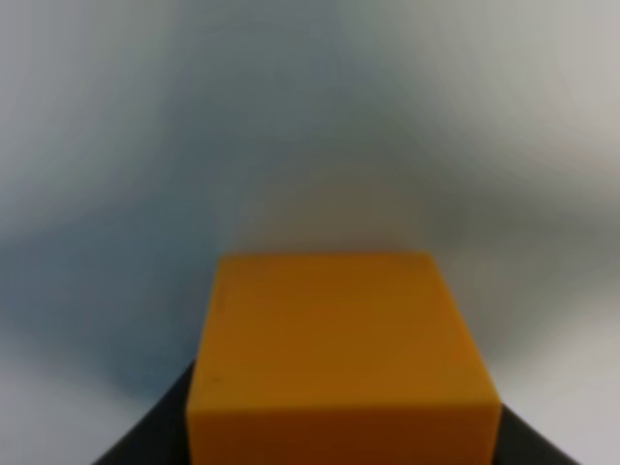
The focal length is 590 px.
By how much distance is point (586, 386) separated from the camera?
13.5 cm

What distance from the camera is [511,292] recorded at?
120 millimetres

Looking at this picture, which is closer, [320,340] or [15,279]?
[320,340]

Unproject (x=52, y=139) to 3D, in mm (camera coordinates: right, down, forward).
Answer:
(-43, -16, 96)

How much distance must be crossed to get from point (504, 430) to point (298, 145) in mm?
55

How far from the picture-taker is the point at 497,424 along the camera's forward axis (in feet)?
0.258

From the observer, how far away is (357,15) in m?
0.091

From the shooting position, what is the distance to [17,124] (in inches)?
3.71

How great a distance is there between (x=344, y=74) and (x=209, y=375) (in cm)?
5.1

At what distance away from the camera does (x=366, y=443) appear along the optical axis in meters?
0.078

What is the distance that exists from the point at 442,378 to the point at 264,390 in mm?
24

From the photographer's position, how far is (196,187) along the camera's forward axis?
0.103 meters

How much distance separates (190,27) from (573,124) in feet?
0.218

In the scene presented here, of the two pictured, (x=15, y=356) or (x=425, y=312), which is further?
(x=15, y=356)

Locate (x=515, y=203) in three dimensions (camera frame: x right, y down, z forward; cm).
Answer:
(3.7, -0.6, 11.0)

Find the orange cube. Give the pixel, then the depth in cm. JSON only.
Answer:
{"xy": [339, 359], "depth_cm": 8.2}

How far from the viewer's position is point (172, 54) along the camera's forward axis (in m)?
0.091

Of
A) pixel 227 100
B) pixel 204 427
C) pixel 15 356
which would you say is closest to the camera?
pixel 204 427
